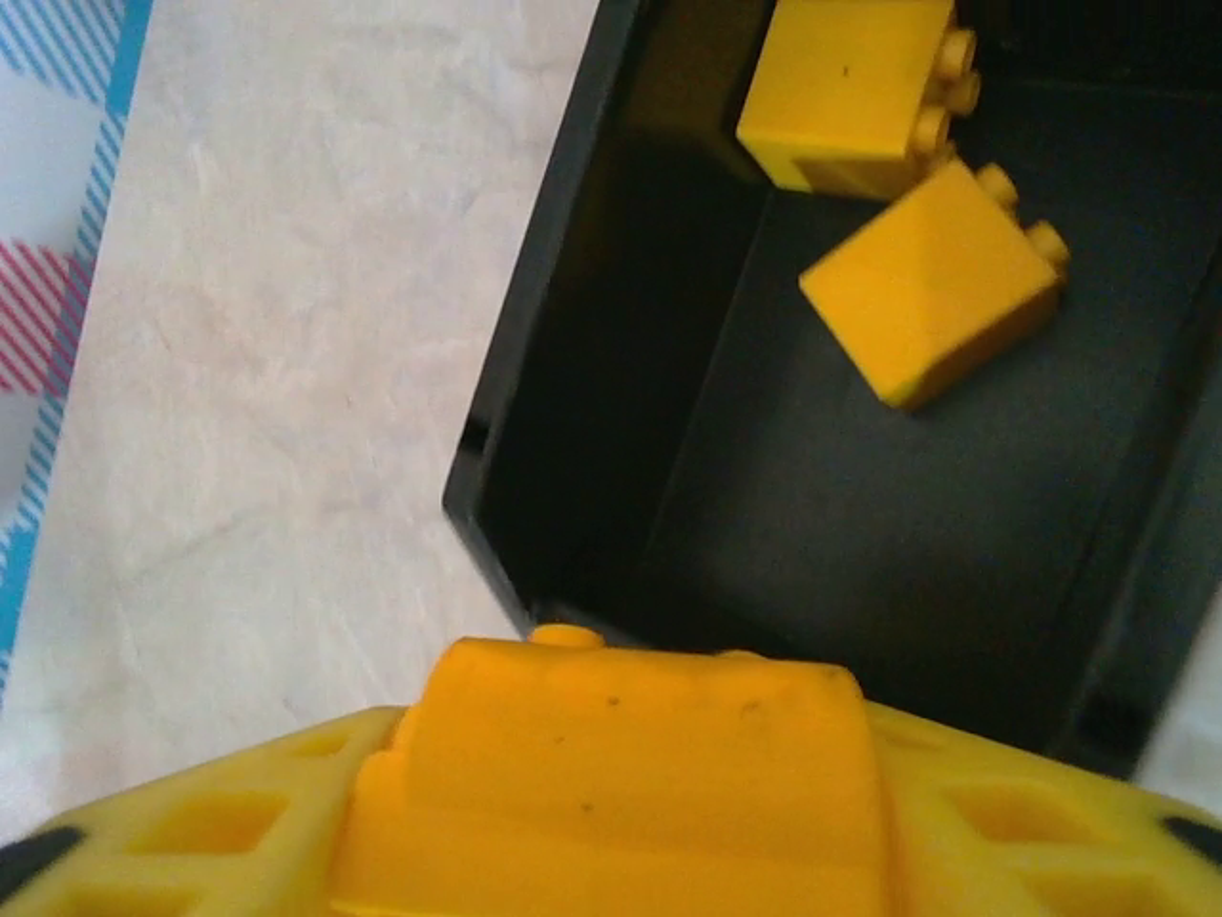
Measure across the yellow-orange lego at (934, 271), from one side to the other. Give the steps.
Actual size ≈ 3.9 cm
Edge pixels: (887, 211), (997, 353)
Size in the image = √((997 − 887)² + (353 − 211)²) = 180 px
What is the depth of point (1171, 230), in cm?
15.4
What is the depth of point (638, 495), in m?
0.20
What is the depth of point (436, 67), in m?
0.27
